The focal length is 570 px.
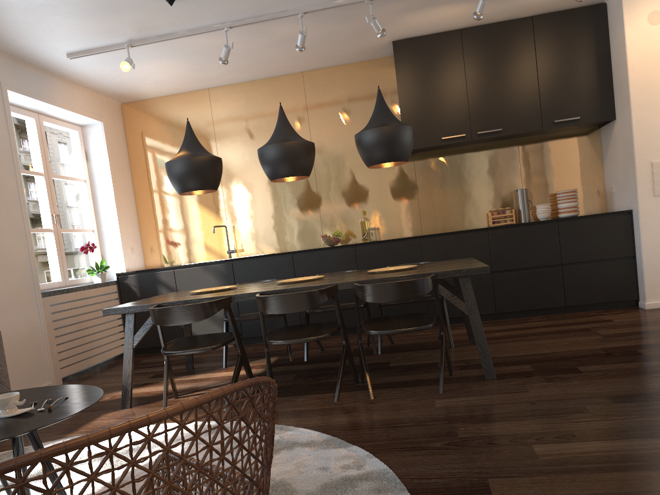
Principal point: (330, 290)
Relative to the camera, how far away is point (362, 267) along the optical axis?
218 inches

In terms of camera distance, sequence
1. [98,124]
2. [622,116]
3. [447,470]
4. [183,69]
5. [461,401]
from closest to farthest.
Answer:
1. [447,470]
2. [461,401]
3. [622,116]
4. [183,69]
5. [98,124]

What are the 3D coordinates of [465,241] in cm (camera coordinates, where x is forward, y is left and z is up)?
(537, -128, 46)

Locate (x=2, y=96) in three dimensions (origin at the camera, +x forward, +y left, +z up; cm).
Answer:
(460, 264, 157)

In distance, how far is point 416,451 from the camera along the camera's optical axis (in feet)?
8.00

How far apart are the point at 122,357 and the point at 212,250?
1.52 meters

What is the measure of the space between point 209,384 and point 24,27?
298cm

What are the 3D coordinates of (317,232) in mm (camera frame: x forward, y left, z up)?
(6295, 139, 634)

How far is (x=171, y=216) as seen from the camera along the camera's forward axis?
654 centimetres

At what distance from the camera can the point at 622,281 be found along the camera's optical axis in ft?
17.0

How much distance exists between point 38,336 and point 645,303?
522cm

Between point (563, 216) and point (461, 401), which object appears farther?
point (563, 216)

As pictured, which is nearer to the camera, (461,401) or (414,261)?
(461,401)

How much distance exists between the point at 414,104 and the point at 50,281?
155 feet

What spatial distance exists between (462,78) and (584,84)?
1111 millimetres

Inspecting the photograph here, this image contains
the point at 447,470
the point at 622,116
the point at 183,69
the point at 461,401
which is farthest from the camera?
the point at 183,69

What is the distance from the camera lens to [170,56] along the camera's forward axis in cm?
520

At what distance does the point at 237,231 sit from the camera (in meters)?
6.43

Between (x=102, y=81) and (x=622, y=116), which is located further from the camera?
(x=102, y=81)

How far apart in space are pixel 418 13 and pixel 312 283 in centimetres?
278

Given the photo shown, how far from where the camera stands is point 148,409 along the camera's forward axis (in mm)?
3709

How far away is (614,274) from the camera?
5198 mm

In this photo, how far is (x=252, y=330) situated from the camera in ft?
19.0
